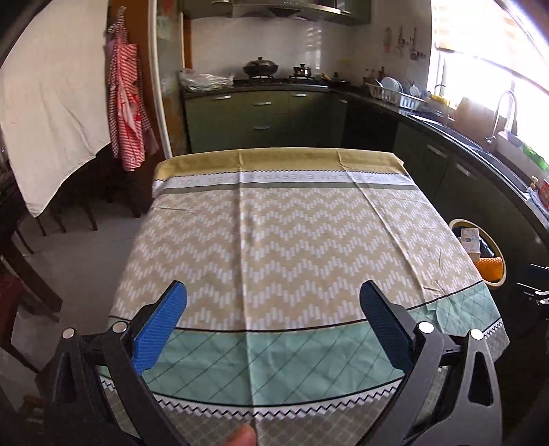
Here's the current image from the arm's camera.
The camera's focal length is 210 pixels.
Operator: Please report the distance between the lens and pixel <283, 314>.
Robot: 22.0 centimeters
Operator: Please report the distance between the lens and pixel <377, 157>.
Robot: 50.0 centimeters
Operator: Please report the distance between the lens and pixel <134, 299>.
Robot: 22.1 centimeters
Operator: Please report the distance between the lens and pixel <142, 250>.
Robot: 28.3 centimeters
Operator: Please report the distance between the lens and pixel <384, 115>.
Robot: 101.1 centimeters
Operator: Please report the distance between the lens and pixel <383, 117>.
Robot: 102.3 centimeters
